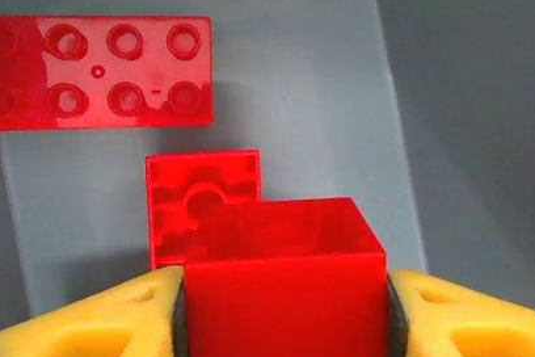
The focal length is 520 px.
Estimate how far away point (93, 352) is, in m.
0.07
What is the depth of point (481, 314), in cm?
7.0
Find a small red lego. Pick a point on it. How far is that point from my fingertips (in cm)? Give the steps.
Where the fingertips would meet: at (289, 297), depth ≈ 9.3 cm
Small red lego: at (49, 71), depth ≈ 14.0 cm
Ahead = object depth - fingertip depth = 14.0 - 9.3 = 4.7 cm
Right of the fingertips ≈ -6.5 cm
Down from the fingertips ≈ -4.4 cm
Straight-line distance = √(ahead² + right² + down²) = √(4.7² + (-6.5)² + (-4.4)²) = 9.1 cm
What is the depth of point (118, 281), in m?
0.16
